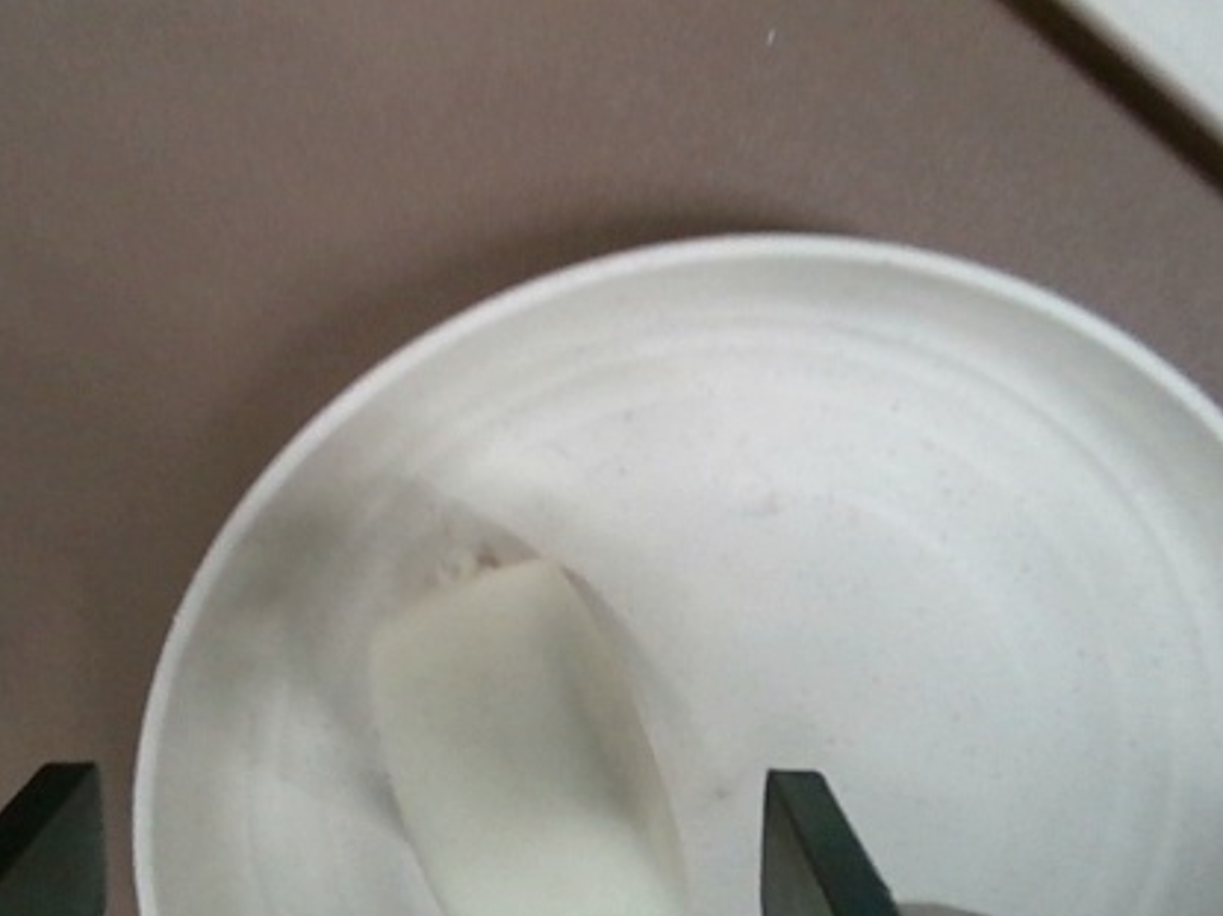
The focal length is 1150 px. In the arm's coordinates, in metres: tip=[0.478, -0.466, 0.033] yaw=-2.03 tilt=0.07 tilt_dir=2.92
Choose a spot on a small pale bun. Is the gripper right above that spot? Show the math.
Small pale bun: at (526, 767)
Going straight down, the gripper lands at: (432, 838)
Gap right in the picture ≈ 0.013 m
Gap up in the picture ≈ 0.011 m
Picture right, in the arm's axes = (cos(yaw), sin(yaw)) = (cos(-2.03), sin(-2.03)) = (-0.443, -0.896)
Picture up, in the arm's axes = (-sin(yaw), cos(yaw)) = (0.896, -0.443)
Move = gap right × picture right + gap up × picture up = 0.013 × (-0.443, -0.896) + 0.011 × (0.896, -0.443) = (0.004, -0.017) m
New position = tip + move = (0.478, -0.466) + (0.004, -0.017) = (0.482, -0.483) m
Length of the move = √(0.004² + (-0.017)²) = 0.017 m
Lined up (within 0.02 m)? 0.017 < 0.02, so yes
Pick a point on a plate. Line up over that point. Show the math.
Plate: at (971, 572)
Going straight down, the gripper lands at: (432, 838)
Gap right in the picture ≈ 0.092 m
Gap up in the picture ≈ 0.026 m
Picture right, in the arm's axes = (cos(yaw), sin(yaw)) = (cos(-2.03), sin(-2.03)) = (-0.443, -0.896)
Picture up, in the arm's axes = (-sin(yaw), cos(yaw)) = (0.896, -0.443)
Move = gap right × picture right + gap up × picture up = 0.092 × (-0.443, -0.896) + 0.026 × (0.896, -0.443) = (-0.017, -0.094) m
New position = tip + move = (0.478, -0.466) + (-0.017, -0.094) = (0.461, -0.560) m
Length of the move = √((-0.017)² + (-0.094)²) = 0.096 m
Lined up already (within 0.02 m)? 0.096 ≥ 0.02, so no
